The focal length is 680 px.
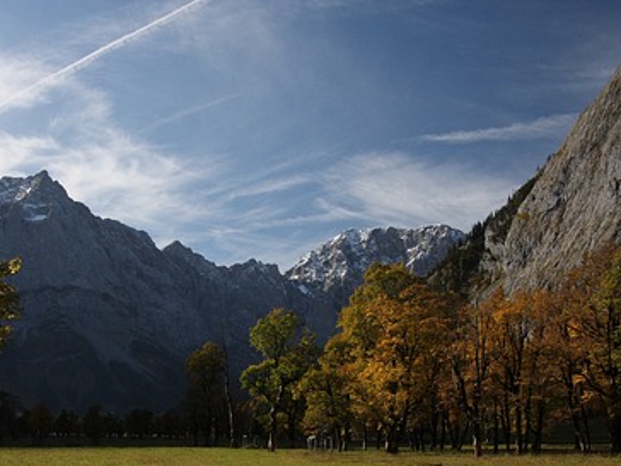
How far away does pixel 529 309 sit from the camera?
72724 millimetres

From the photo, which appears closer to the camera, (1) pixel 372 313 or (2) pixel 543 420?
(1) pixel 372 313

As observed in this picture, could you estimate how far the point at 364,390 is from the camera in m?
65.0

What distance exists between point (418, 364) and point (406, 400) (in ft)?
12.2

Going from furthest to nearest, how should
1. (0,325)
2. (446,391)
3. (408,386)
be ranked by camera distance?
(446,391)
(408,386)
(0,325)

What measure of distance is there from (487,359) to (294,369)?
21.3 m

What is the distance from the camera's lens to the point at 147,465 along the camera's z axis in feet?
164

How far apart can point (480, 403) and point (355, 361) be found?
1290cm

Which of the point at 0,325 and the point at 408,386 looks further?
the point at 408,386

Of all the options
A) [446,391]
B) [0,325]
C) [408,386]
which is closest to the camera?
[0,325]

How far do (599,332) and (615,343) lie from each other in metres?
1.70

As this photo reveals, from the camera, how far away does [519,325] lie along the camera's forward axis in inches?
2892

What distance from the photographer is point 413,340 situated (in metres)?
63.7

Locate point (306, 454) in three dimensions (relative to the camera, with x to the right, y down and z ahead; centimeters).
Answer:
(-44, 2215, 6654)

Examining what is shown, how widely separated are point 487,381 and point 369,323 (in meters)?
13.7

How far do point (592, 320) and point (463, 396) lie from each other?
1451cm

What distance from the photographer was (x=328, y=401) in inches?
2953

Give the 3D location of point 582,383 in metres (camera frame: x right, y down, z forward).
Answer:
(26.31, 14.77, 68.41)

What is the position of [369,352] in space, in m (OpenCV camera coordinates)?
(5.72, 11.86, 67.25)

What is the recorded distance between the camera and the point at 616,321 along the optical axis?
67127 mm

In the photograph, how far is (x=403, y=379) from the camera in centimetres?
6150

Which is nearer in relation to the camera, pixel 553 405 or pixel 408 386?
pixel 408 386

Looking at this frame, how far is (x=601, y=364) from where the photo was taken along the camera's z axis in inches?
2648
